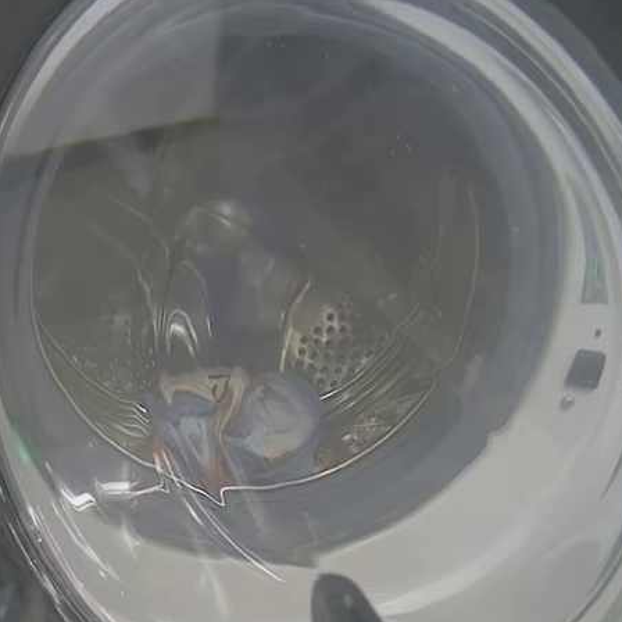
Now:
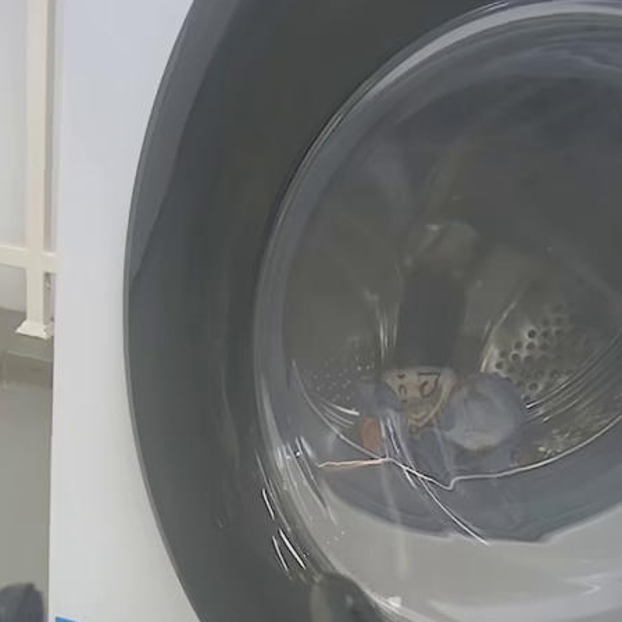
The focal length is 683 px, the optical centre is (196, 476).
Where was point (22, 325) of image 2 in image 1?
out of view
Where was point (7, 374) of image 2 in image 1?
out of view
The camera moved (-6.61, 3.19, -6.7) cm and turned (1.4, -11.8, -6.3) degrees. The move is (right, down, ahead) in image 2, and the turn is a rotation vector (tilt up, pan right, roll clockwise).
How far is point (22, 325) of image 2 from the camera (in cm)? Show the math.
Match in image 1: out of view, so can't triangulate
Depth by eye ≈ 132.6 cm
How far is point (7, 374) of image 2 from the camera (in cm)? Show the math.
Match in image 1: out of view, so can't triangulate
Depth by eye ≈ 131.5 cm
